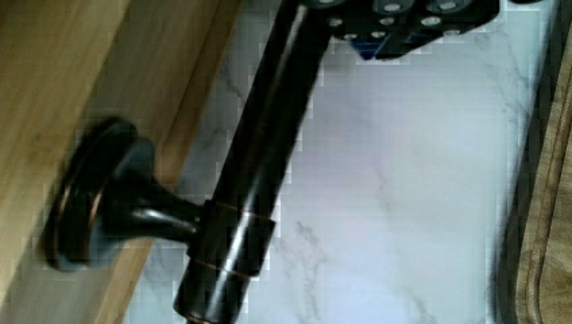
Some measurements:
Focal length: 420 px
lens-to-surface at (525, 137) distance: 24.0 centimeters
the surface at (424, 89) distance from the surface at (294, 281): 13.0 centimeters
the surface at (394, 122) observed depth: 23.6 centimeters
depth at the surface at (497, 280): 22.6 centimeters
